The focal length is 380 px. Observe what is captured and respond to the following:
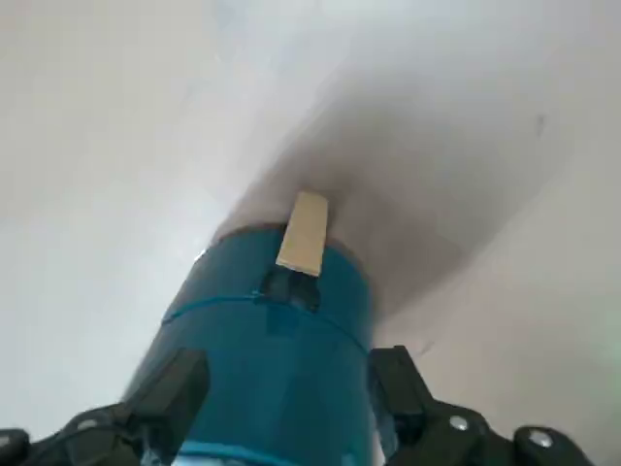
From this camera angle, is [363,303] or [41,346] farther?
[41,346]

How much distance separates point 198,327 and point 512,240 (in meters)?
0.34

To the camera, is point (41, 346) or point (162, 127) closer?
point (162, 127)

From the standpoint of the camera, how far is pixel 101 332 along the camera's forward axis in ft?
1.73

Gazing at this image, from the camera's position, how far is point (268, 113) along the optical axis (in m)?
0.36

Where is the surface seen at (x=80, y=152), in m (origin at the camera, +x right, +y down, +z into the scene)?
(-0.251, -0.090, 0.399)

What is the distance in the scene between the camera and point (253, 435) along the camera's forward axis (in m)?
0.22

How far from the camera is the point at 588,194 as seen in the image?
1.247 feet

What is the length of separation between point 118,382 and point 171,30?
0.51 meters

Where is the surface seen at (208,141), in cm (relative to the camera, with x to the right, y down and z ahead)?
(-10.8, -9.8, 38.3)

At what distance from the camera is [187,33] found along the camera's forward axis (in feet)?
1.10

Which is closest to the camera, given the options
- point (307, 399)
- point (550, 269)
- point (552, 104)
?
point (307, 399)

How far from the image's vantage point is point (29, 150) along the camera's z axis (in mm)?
403

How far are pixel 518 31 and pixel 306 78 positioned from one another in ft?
0.61

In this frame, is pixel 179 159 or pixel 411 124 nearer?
pixel 411 124

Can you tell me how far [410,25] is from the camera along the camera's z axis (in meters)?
0.32

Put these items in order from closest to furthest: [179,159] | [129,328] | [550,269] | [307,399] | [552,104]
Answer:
[307,399] → [552,104] → [179,159] → [550,269] → [129,328]

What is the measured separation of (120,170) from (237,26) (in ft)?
0.65

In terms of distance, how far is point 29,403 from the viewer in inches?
24.45

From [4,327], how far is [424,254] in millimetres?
594

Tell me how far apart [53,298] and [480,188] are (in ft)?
1.82

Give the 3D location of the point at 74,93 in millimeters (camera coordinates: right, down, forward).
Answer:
(-238, -143, 370)

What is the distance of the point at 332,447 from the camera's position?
0.24 meters
